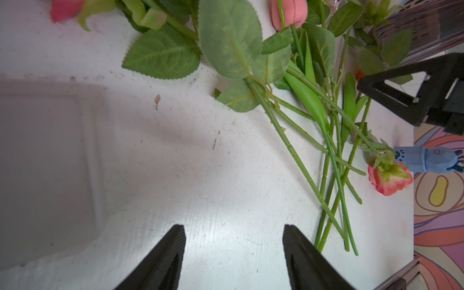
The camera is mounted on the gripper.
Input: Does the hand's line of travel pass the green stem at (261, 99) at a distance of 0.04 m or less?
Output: no
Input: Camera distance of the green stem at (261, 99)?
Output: 0.139 m
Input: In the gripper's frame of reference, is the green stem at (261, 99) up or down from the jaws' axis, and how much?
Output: up by 0.056 m
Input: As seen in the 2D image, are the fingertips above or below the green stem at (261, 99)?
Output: below
